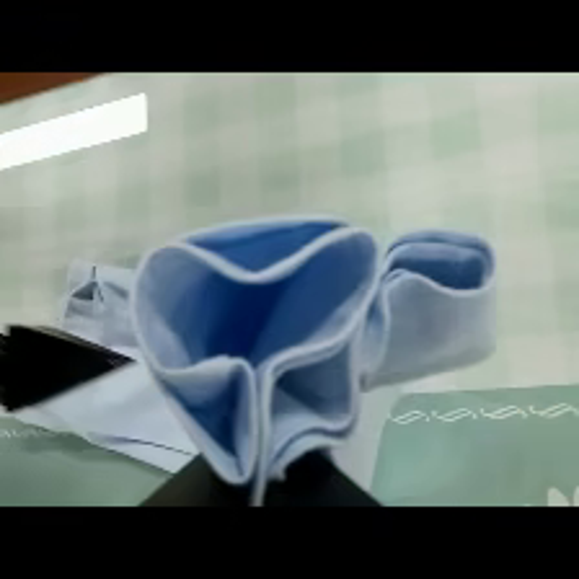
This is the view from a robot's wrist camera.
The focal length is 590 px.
Input: Pixel <221, 99> is less than 1200 mm from camera, true?
Output: Yes.
Input: Which is nearer to the camera, would you say: pixel <86, 177> or pixel <572, 288>?
Output: Pixel <572, 288>.
Input: which is deeper pixel <569, 360> or pixel <347, 202>
Output: Pixel <347, 202>.
Input: distance pixel <86, 177> and pixel <120, 171>
Give it in millimeters.
Output: 42 mm.
